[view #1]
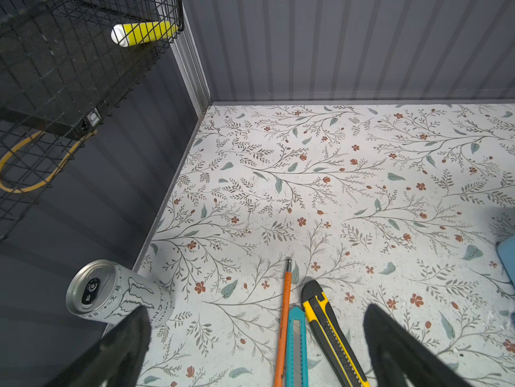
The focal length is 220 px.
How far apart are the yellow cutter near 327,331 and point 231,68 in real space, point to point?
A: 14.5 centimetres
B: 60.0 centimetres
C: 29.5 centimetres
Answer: B: 60.0 centimetres
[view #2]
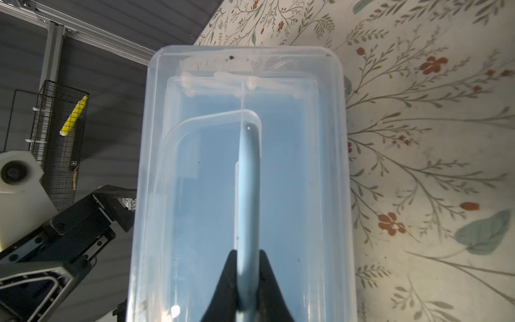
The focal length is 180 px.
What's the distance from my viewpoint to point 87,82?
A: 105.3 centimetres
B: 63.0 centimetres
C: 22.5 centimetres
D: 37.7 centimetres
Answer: B: 63.0 centimetres
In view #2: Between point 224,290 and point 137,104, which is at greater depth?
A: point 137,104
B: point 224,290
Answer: A: point 137,104
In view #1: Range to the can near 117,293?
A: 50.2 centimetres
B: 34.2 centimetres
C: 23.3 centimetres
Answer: C: 23.3 centimetres
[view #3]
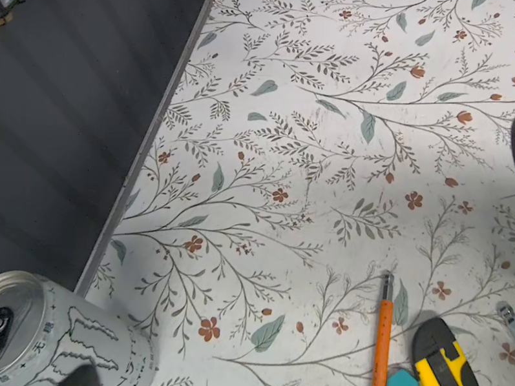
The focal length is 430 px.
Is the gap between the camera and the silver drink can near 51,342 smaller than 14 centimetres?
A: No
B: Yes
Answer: A: No
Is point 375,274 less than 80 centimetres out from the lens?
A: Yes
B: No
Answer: A: Yes
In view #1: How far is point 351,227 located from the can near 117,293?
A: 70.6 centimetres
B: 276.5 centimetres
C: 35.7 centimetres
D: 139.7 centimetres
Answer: C: 35.7 centimetres
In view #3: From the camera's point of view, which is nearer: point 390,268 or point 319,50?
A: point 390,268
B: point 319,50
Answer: A: point 390,268
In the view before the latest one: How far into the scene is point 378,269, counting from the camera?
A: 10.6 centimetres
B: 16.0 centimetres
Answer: B: 16.0 centimetres
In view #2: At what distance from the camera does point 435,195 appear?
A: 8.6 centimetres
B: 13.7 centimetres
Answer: B: 13.7 centimetres
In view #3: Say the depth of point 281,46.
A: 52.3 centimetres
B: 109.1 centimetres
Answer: A: 52.3 centimetres
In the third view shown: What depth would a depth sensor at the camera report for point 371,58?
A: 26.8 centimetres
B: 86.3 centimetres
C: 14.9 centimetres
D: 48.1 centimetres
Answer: D: 48.1 centimetres
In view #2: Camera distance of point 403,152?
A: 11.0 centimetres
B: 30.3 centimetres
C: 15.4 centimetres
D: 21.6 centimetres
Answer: C: 15.4 centimetres
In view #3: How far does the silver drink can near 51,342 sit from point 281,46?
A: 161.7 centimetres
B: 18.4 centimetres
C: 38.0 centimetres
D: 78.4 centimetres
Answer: C: 38.0 centimetres
